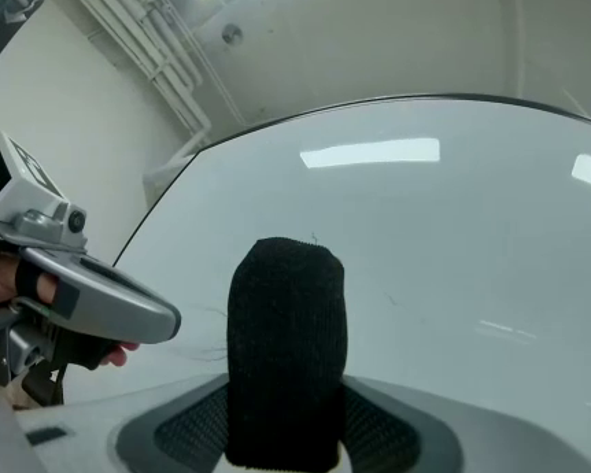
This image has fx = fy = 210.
> Which is nearest the camera out of the point at column 339, row 383 and the point at column 457, row 172? Return JSON.
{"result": "point at column 339, row 383"}
> Quick check: how far is the point at column 121, row 169 from the point at column 195, row 214 (centimetres)? A rough figure will do. Return JSON.
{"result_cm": 217}
> The point at column 121, row 169 vs the point at column 332, row 222: how much deeper into the scene is the first (centimetres)? A rough figure will do. Return JSON.
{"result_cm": 153}
> Work out how far the point at column 276, row 247 is from the camera's viewpoint. In centimetres, please. A rough figure will do. Return JSON.
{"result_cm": 11}
> Give me the depth of the point at column 195, row 214. In centimetres, please. A rough figure will do. Return JSON.
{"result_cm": 39}
> I need to know if the point at column 358, row 183 is closer than 50 centimeters to the camera. Return JSON.
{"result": true}
> how far is the point at column 332, row 222 from the point at column 276, row 247 in real life
In centimetres, please. A rough figure will do. Return JSON.
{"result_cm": 12}
